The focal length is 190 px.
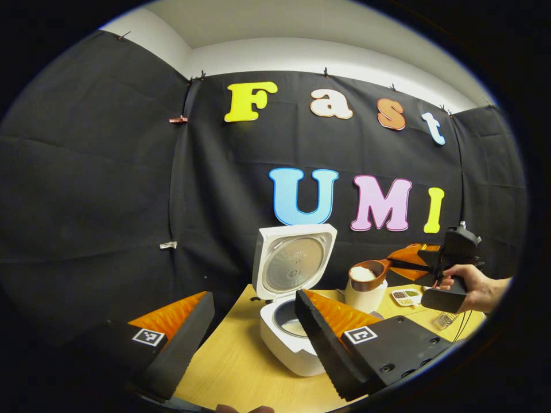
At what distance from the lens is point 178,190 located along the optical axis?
836 mm

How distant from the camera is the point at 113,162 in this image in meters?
0.467

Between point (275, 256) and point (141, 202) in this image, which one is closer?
point (275, 256)

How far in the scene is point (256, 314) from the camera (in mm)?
597

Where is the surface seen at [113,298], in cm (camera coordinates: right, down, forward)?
(-61.8, 42.1, 42.0)

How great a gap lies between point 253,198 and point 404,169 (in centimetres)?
84.4

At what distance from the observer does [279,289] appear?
1.601 feet

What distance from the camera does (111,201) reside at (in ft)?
1.547

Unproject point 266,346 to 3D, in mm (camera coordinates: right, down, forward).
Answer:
(-7, 486, 409)

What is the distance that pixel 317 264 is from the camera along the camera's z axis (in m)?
0.530

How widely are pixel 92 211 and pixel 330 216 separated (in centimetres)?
100.2

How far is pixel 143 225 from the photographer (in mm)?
639

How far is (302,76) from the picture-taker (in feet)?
2.786

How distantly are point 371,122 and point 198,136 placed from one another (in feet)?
3.141

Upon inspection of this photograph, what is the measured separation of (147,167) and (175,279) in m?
0.685

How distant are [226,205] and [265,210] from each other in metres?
0.193

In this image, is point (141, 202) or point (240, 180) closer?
point (141, 202)

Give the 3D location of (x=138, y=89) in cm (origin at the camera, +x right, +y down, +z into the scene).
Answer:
(-57.9, -61.3, 47.8)

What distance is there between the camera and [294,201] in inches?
34.27

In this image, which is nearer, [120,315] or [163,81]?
[120,315]

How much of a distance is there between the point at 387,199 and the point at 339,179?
0.954ft
